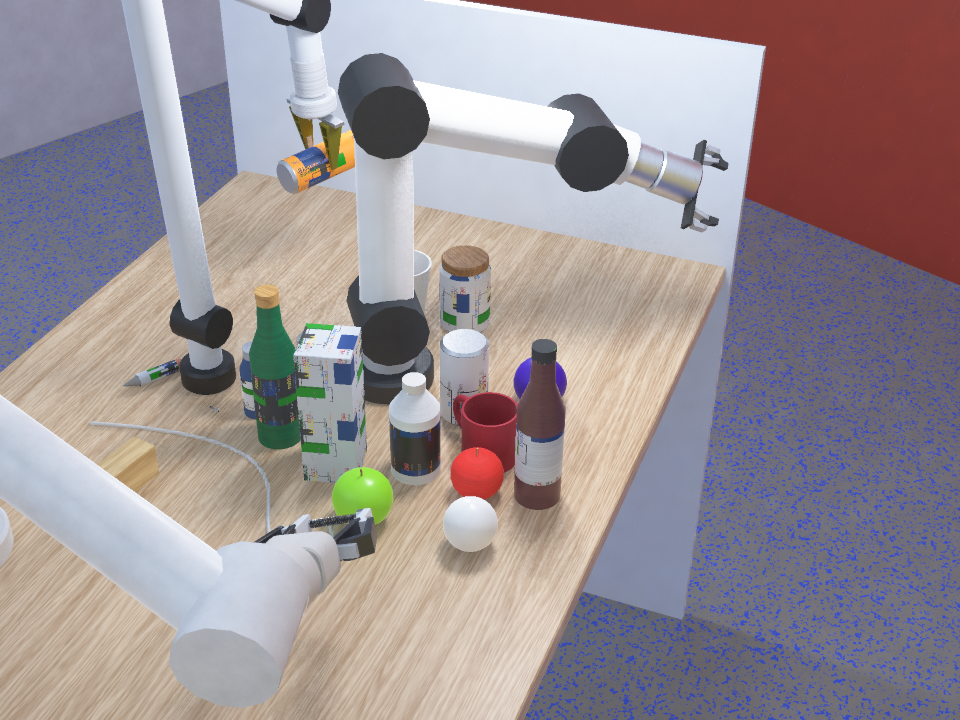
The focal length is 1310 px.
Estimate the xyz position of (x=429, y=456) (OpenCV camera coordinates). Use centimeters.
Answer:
(-6.5, 12.3, 167.0)

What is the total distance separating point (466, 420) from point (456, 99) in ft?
1.34

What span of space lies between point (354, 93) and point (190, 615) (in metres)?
0.71

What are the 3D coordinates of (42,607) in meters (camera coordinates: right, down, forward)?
(-0.504, 0.285, 1.505)

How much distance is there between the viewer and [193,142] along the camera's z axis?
4361 millimetres

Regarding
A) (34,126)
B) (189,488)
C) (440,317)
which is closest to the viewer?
(189,488)

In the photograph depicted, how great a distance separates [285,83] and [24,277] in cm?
168.0

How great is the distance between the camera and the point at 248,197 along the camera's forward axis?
7.631 feet

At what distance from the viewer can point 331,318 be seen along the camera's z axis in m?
2.01

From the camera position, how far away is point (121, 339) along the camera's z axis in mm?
1955

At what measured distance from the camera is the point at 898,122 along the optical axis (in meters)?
3.60

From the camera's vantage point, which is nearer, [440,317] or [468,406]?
[468,406]

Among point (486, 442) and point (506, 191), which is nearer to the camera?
point (486, 442)

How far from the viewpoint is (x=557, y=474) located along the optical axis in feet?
5.36

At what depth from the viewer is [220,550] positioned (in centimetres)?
123.5

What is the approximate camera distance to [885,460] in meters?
3.03

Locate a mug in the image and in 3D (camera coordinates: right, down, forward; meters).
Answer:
(488,414), at (0.011, 0.073, 1.740)

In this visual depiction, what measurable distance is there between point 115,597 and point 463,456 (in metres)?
0.45
